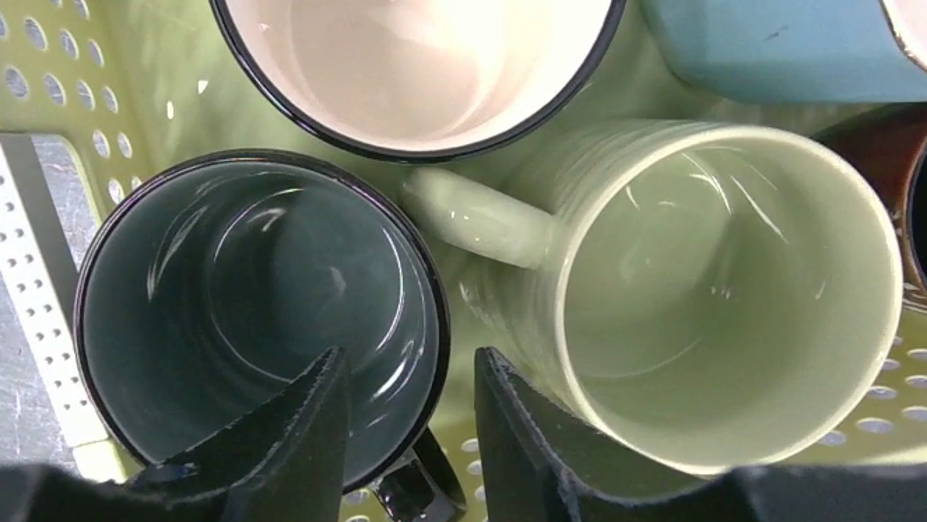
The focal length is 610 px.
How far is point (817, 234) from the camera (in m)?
0.16
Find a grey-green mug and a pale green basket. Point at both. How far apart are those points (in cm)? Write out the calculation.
Grey-green mug: at (257, 263), depth ≈ 21.3 cm
Pale green basket: at (97, 32), depth ≈ 19.5 cm
Gap across the image ≈ 8.9 cm
Depth gap = 21.3 - 19.5 = 1.8 cm
Straight-line distance = √(gap across the image² + depth gap²) = √(8.9² + 1.8²) = 9.1 cm
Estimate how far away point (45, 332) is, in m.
0.15
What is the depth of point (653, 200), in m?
0.22
